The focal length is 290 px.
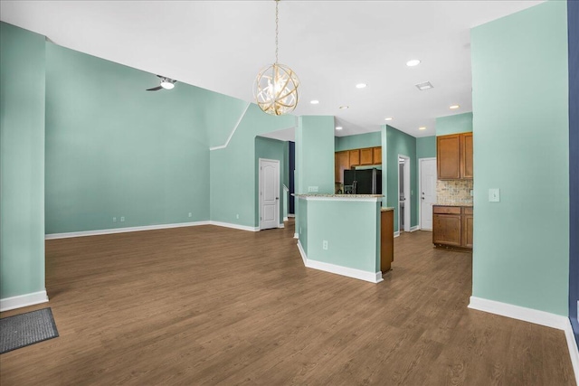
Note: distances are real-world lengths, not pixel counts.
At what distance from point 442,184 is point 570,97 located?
440 cm

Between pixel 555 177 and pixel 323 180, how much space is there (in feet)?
13.5

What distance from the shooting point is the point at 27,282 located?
9.40 ft

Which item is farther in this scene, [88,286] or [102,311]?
[88,286]

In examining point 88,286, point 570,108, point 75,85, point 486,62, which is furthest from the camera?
point 75,85

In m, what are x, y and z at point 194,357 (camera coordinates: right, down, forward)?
(-0.65, 1.12, 1.95)

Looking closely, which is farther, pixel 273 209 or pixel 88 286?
pixel 273 209

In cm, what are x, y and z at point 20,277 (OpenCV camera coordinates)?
(-266, 83, 283)

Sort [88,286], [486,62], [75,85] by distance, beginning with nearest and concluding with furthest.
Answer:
[486,62], [88,286], [75,85]

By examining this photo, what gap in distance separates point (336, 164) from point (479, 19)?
19.4 ft

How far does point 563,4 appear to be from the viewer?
2.31 metres

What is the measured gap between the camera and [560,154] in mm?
2311

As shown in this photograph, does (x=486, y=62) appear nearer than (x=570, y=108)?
No

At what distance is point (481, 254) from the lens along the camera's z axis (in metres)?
2.71

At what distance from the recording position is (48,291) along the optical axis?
3203 millimetres

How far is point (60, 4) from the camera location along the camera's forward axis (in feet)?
7.98

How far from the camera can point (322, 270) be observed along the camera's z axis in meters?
4.05

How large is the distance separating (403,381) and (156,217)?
7.99 m

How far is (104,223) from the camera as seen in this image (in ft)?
23.9

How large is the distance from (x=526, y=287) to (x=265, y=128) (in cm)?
618

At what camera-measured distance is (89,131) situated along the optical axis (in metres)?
6.99

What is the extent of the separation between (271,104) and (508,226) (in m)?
2.43

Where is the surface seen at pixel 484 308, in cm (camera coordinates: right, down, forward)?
(183, 109, 269)
